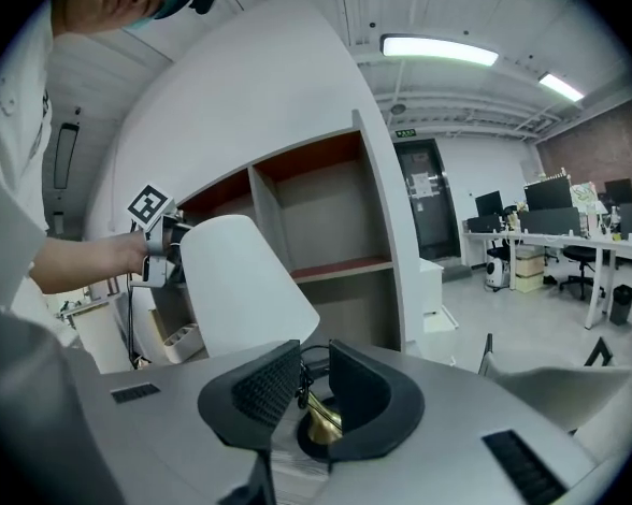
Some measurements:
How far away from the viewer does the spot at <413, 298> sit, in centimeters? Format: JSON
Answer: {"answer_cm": 40.7}
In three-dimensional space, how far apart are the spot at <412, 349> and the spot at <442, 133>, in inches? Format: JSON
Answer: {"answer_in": 158.8}
